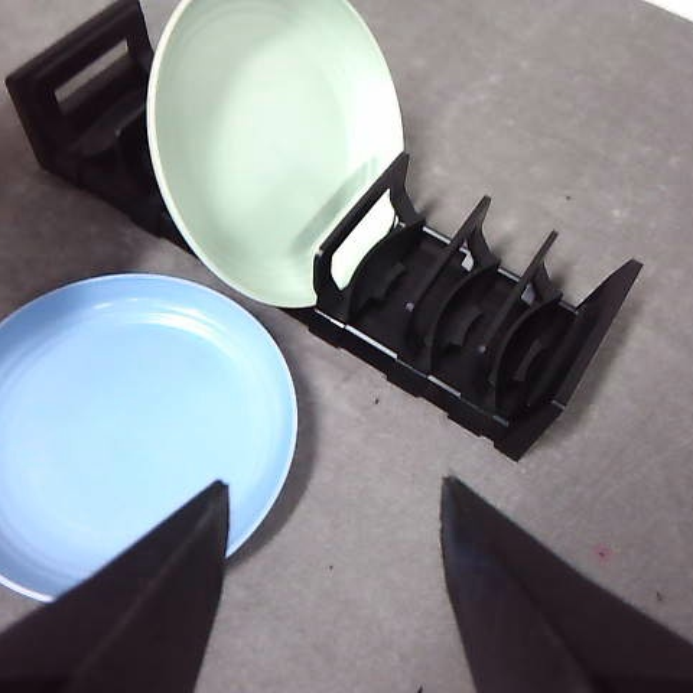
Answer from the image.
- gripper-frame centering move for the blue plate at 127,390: 13 cm to the left and 10 cm down
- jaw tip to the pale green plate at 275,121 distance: 35 cm
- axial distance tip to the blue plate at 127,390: 26 cm
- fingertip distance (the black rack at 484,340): 25 cm
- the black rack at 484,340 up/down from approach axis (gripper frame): 5 cm down
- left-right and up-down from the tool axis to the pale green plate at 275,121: 4 cm to the left and 5 cm up
